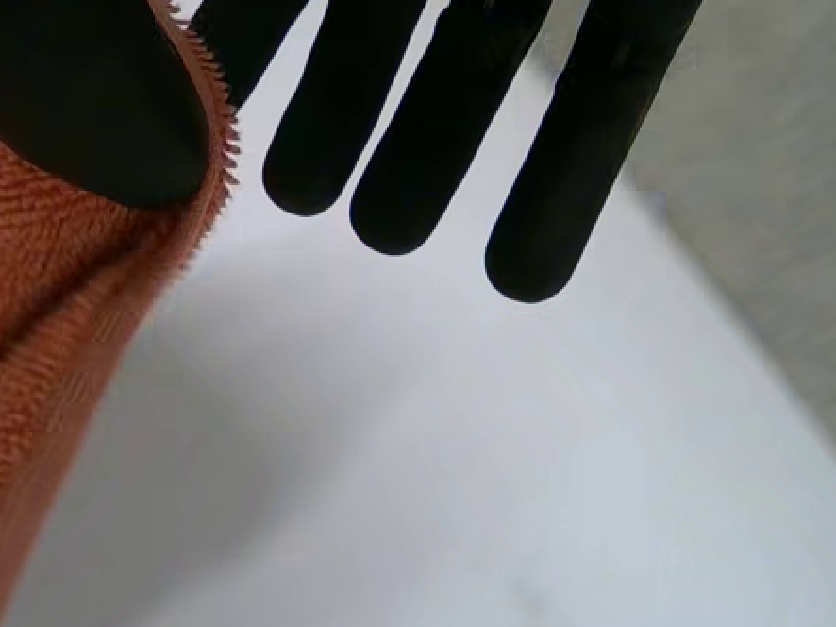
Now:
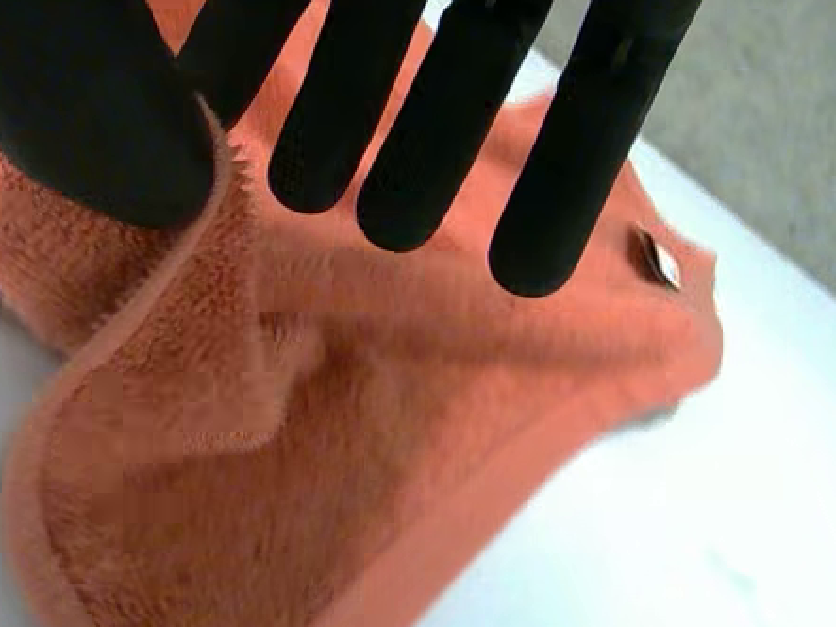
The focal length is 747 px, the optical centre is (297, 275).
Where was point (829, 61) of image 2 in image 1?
[807, 165]
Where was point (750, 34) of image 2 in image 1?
[744, 126]
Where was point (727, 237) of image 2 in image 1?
[679, 304]
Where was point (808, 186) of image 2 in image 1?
[768, 269]
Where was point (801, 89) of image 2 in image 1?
[778, 184]
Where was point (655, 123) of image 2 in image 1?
[649, 185]
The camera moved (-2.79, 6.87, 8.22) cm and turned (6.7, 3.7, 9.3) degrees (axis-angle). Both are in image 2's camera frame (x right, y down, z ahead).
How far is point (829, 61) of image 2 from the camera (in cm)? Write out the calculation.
Match in image 1: (807, 165)
Lens distortion: small
Without the rotation = (807, 165) rotated by (-6.7, -3.7, -9.3) degrees = (716, 183)
Parallax in y = 183 - 61 = 122 px
Pixels from centre = 183 - 275 = -92 px
Depth = (focal length × move down - pixels from centre × move ahead) / parallax = (747 × 6.87 - (-92) × 8.22) / 122 = (5131.89 - (-756.24)) / 122 = 5888.13 / 122 = 48.3 cm
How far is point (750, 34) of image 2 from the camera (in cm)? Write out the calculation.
Match in image 1: (744, 126)
Lens distortion: small
Without the rotation = (744, 126) rotated by (-6.7, -3.7, -9.3) degrees = (652, 156)
Parallax in y = 156 - 34 = 122 px
Pixels from centre = 156 - 275 = -119 px
Depth = (focal length × move down - pixels from centre × move ahead) / parallax = (747 × 6.87 - (-119) × 8.22) / 122 = (5131.89 - (-978.18)) / 122 = 6110.07 / 122 = 50.1 cm
